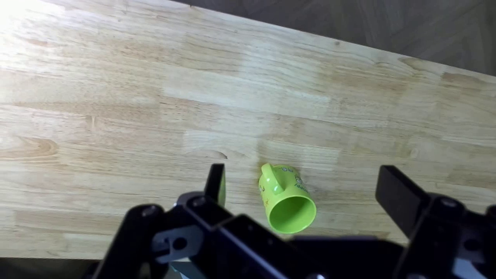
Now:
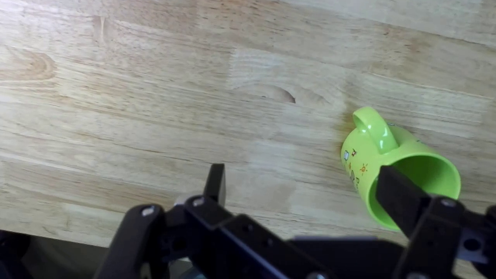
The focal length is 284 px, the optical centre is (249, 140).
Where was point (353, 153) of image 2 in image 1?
[263, 189]
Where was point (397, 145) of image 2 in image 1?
[283, 189]
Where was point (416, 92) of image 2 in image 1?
[299, 148]
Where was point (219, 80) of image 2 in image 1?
[176, 149]
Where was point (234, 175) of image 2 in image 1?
hidden
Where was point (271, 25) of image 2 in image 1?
[208, 117]
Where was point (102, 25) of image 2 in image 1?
[93, 120]
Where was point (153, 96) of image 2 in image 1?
[131, 160]
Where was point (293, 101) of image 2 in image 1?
[225, 158]
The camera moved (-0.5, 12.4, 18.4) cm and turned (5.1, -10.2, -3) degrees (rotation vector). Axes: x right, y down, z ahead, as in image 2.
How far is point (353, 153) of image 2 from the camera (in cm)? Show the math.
Same point in image 1: (263, 189)
Lens distortion: small
With the camera's turn undone = (263, 189) rotated by (-5.1, 10.2, 3) degrees = (312, 219)
Disparity in y = 219 − 153 = 66 px
Pixels from centre = 219 − 140 = 79 px
Depth = (focal length × move down − pixels from centre × move ahead) / disparity = (284 × 12.4 − 79 × 18.4) / 66 = (3521.6 − 1453.6) / 66 = 2068 / 66 = 31.3 cm
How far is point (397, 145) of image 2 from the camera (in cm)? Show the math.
Same point in image 1: (283, 189)
Lens distortion: small
With the camera's turn undone = (283, 189) rotated by (-5.1, 10.2, 3) degrees = (334, 221)
Disparity in y = 221 − 145 = 76 px
Pixels from centre = 221 − 140 = 81 px
Depth = (focal length × move down − pixels from centre × move ahead) / disparity = (284 × 12.4 − 81 × 18.4) / 76 = (3521.6 − 1490.4) / 76 = 2031.2 / 76 = 26.7 cm
